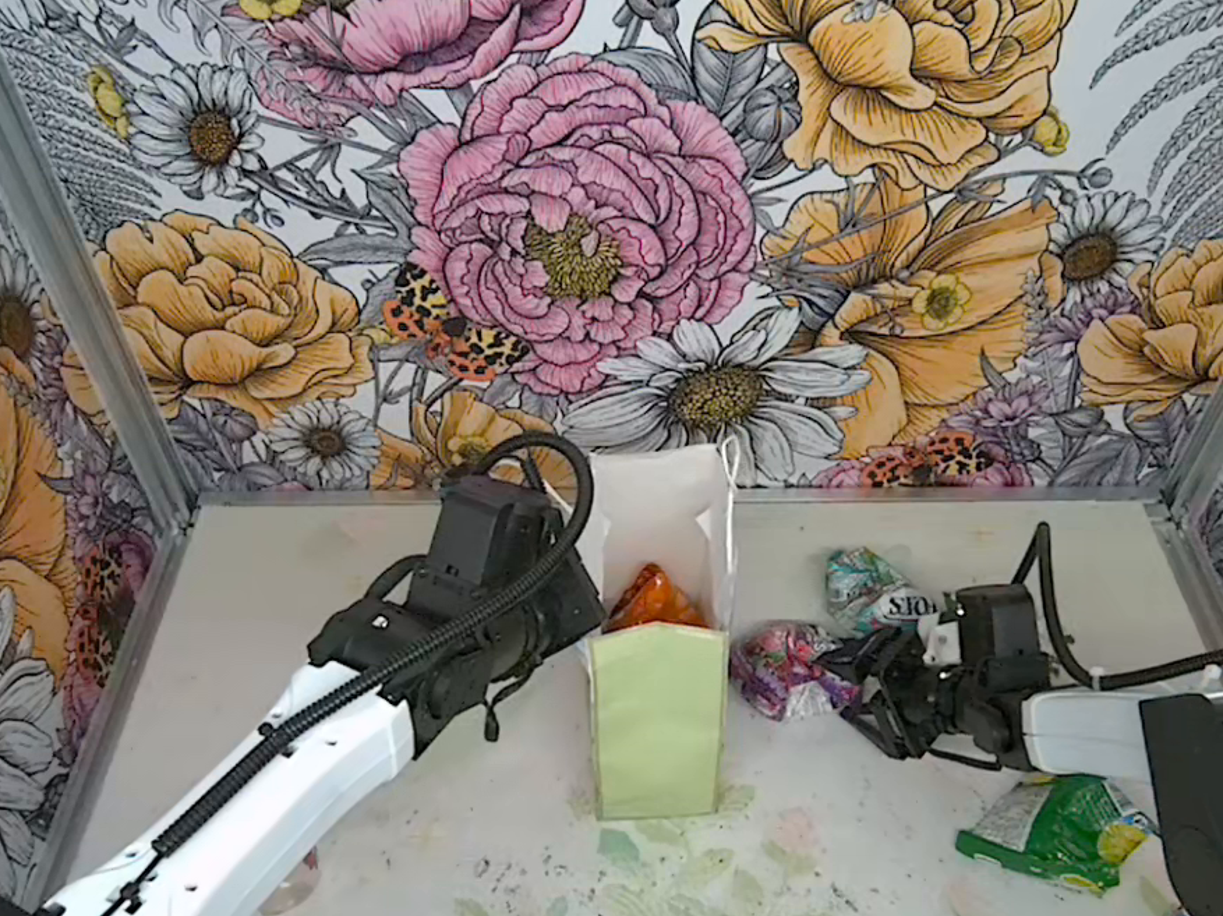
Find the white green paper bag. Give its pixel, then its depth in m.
(661, 692), 0.810 m
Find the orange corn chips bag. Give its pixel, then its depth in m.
(651, 597), 0.990 m
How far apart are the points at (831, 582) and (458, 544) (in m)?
0.585
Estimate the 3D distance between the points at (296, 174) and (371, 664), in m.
0.618
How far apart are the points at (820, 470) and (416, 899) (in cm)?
67.6
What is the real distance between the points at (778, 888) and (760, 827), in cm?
6.3
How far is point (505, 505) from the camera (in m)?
0.603
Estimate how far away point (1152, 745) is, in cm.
59.1
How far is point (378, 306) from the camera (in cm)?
108.1
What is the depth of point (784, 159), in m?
0.969
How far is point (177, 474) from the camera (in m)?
1.233
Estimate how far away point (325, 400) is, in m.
1.176
